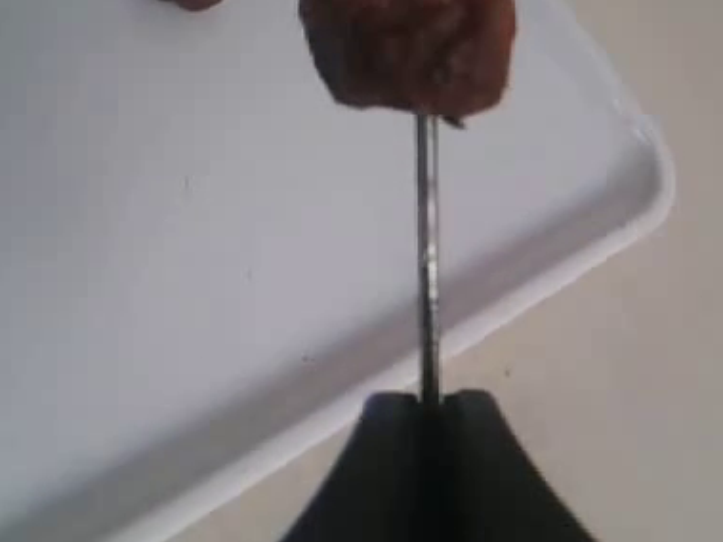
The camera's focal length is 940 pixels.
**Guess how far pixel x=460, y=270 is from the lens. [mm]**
About 265 millimeters from the camera.

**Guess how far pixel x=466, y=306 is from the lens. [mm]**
About 258 millimeters from the camera.

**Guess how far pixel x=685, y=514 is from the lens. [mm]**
About 261 millimeters from the camera.

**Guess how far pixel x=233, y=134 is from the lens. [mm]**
About 255 millimeters from the camera.

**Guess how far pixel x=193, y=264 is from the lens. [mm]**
About 236 millimeters from the camera.

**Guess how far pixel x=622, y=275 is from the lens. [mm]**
About 289 millimeters from the camera.

